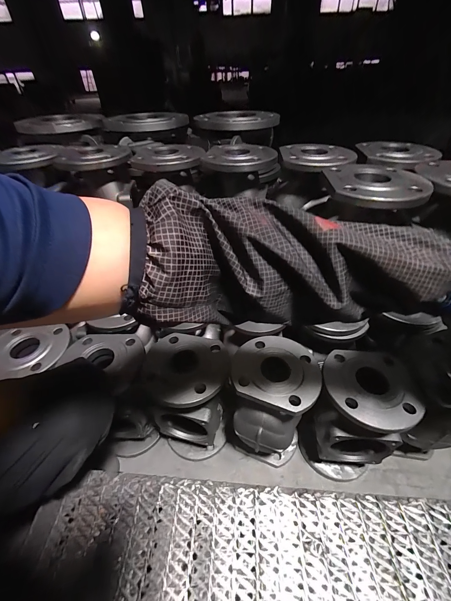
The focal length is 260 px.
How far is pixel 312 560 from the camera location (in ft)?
1.138

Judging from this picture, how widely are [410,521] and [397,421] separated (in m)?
0.130

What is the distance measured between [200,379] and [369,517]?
31.6cm

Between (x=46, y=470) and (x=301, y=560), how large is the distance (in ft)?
1.130

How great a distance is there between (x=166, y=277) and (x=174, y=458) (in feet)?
2.078

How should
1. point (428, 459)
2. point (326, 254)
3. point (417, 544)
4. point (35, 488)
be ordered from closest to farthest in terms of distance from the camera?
1. point (326, 254)
2. point (35, 488)
3. point (417, 544)
4. point (428, 459)

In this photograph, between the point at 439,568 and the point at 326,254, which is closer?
the point at 326,254

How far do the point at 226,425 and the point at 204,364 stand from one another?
0.253 meters

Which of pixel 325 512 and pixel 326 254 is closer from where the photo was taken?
pixel 326 254

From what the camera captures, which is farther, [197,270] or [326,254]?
[326,254]

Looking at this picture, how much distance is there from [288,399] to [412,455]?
1.358 feet

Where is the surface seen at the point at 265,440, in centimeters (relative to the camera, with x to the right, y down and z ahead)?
(7.6, 26.3, 49.2)

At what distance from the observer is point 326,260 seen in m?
0.196

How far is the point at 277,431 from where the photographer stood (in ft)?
1.548

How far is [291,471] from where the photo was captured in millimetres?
592

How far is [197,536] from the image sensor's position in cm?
36.5

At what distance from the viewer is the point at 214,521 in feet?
1.235

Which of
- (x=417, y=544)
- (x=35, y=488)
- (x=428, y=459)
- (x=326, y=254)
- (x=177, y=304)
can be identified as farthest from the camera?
(x=428, y=459)

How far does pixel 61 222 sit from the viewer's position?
0.138m

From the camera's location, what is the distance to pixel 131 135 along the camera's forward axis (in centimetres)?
60.5

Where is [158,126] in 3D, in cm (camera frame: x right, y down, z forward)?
(-15.9, -41.1, 61.8)

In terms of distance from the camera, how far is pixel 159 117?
0.647 metres

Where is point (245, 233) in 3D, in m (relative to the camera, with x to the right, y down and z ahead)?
(0.014, -0.047, 0.185)
